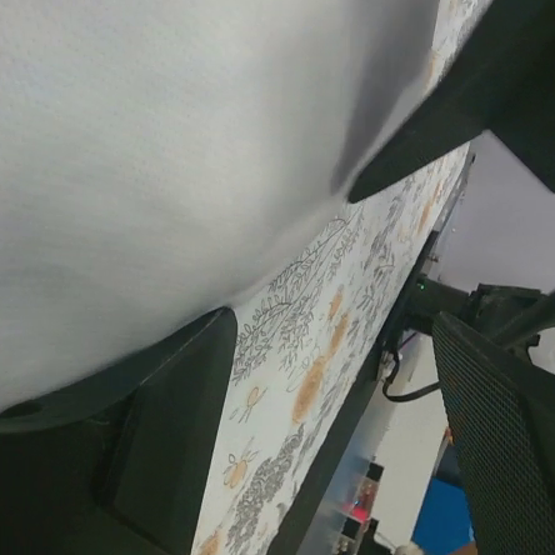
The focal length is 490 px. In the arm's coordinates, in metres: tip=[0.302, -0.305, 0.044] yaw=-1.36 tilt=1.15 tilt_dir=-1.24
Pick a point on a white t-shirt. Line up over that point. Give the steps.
White t-shirt: at (130, 144)
Where the gripper would land: (242, 289)
Error right in the image ~ -0.026 m
Error up in the image ~ 0.068 m
Image right, in the arm's axes = (cos(yaw), sin(yaw)) = (cos(-1.36), sin(-1.36)) = (0.209, -0.978)
Image up, in the arm's axes = (-sin(yaw), cos(yaw)) = (0.978, 0.209)
Move = error right * image right + error up * image up = -0.026 * (0.209, -0.978) + 0.068 * (0.978, 0.209) = (0.061, 0.040) m
Target = tip + move = (0.302, -0.305) + (0.061, 0.040) = (0.363, -0.265) m
Distance to move = sqrt(0.061**2 + 0.040**2) = 0.073 m
Lined up already (within 0.02 m)? 0.073 >= 0.02, so no
